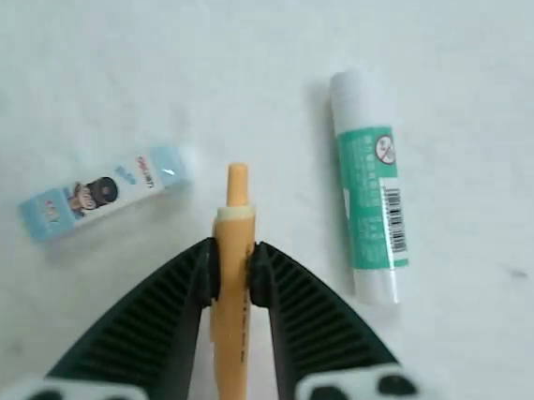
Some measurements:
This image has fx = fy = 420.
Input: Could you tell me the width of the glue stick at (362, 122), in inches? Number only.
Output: 0.8
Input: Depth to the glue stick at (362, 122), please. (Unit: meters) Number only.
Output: 0.163
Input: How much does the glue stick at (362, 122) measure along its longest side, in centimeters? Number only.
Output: 9.0
